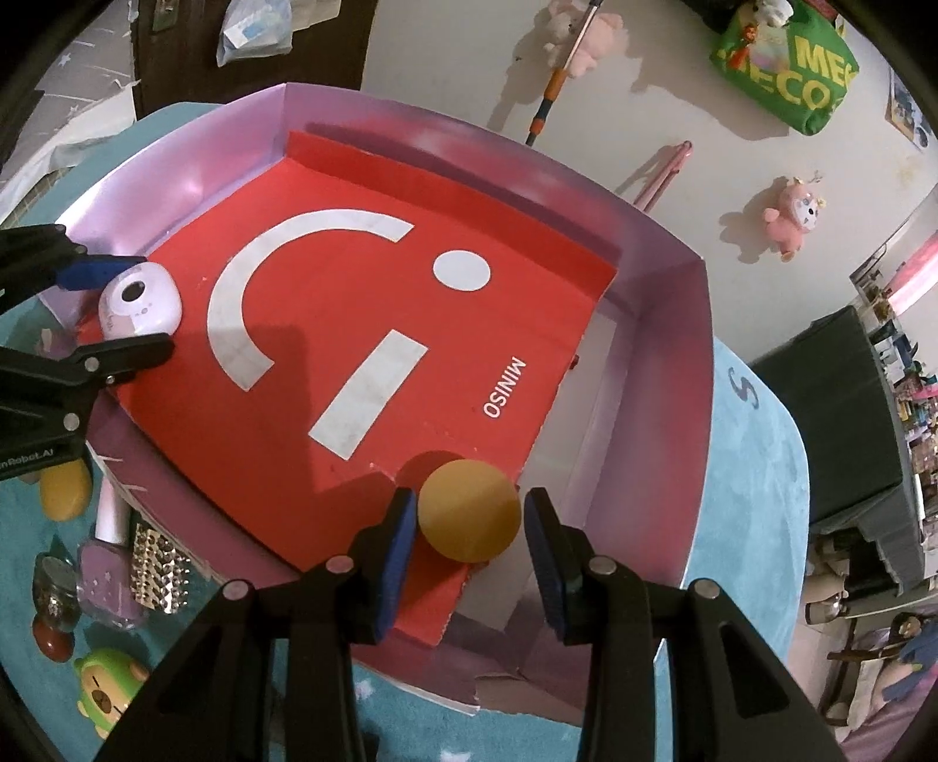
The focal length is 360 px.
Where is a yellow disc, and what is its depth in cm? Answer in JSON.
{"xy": [469, 510], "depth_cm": 12.3}
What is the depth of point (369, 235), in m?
0.190
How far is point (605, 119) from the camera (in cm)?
71.9
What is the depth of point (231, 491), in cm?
11.7
